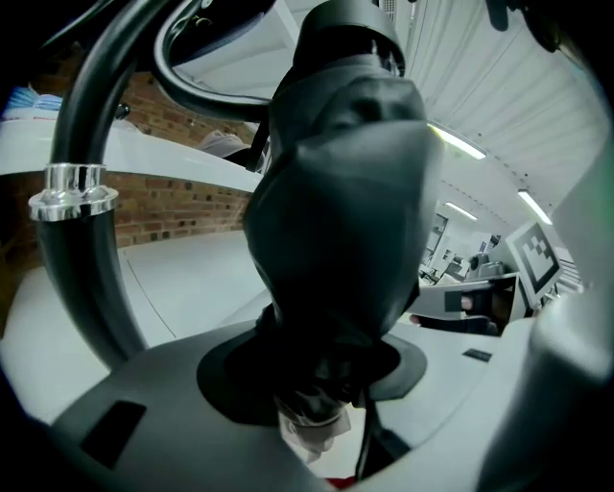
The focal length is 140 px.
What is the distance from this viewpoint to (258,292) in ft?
1.97

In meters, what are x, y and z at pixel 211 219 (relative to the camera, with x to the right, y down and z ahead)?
(-0.720, -0.191, 0.942)

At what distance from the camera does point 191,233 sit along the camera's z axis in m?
0.81

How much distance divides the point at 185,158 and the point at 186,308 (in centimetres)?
43.8

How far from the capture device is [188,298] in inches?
15.65

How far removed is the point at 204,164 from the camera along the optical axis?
202mm

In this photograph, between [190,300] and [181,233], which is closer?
[190,300]

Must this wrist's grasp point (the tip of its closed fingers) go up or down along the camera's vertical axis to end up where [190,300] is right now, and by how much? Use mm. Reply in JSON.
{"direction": "down", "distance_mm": 134}

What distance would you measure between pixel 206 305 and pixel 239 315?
0.12 m

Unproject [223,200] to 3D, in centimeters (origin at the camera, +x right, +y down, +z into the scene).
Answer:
(-65.1, -34.1, 97.6)

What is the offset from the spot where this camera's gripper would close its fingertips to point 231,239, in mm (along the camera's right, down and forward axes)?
(-575, -95, 876)

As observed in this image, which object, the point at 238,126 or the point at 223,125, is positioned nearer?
the point at 223,125

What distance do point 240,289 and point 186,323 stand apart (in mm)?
260

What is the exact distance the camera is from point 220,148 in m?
0.26

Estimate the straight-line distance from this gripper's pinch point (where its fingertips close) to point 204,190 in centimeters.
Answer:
106.4

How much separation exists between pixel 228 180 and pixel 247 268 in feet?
1.83

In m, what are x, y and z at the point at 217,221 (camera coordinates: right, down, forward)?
(-0.707, -0.184, 0.998)

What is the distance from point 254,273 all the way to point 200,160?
2.005ft

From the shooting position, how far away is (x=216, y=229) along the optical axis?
101.7cm

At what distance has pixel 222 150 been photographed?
260mm

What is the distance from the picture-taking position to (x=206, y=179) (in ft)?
0.72

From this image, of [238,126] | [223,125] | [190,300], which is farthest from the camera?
[238,126]

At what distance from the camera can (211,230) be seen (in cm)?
97.4

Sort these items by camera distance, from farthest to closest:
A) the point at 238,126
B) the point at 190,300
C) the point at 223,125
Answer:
the point at 238,126 → the point at 223,125 → the point at 190,300

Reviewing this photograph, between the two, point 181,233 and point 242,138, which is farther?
point 242,138

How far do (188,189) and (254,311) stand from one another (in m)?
0.81
